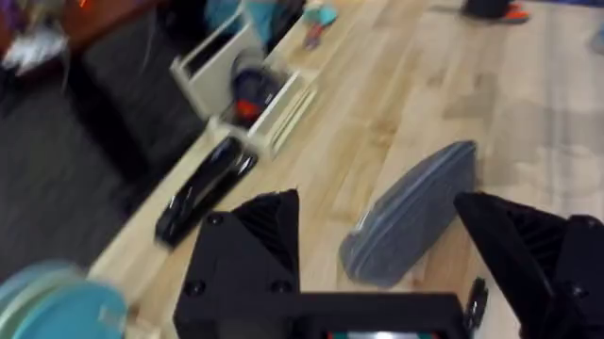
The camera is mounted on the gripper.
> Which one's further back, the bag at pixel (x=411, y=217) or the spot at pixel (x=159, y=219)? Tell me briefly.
I think the spot at pixel (x=159, y=219).
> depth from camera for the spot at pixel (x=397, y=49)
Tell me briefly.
The camera is 71 cm from the spot at pixel (x=397, y=49).
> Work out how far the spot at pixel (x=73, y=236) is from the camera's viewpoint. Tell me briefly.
156 cm or so.
